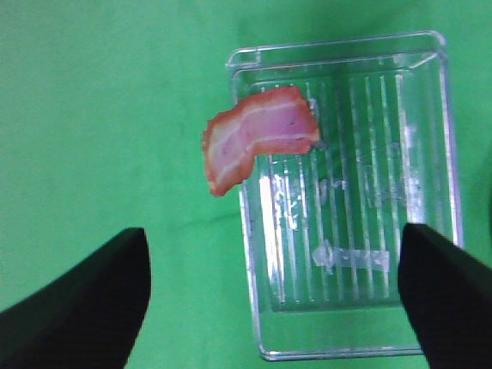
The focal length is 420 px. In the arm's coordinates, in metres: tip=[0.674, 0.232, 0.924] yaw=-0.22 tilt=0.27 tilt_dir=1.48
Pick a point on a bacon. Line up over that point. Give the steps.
Bacon: pixel (273, 122)
Where the gripper would land: (277, 161)
Offset right in the image ≈ -0.002 m
Offset up in the image ≈ 0.029 m
Image right, in the arm's axes = (cos(yaw), sin(yaw)) = (cos(-0.22), sin(-0.22)) = (0.976, -0.218)
Image up, in the arm's axes = (-sin(yaw), cos(yaw)) = (0.218, 0.976)
Move = offset right × image right + offset up × image up = -0.002 × (0.976, -0.218) + 0.029 × (0.218, 0.976) = (0.004, 0.029) m
Target = tip + move = (0.674, 0.232) + (0.004, 0.029) = (0.678, 0.261) m
Length of the move = √(0.004² + 0.029²) = 0.029 m
Lined up already (within 0.02 m)? 0.029 ≥ 0.02, so no
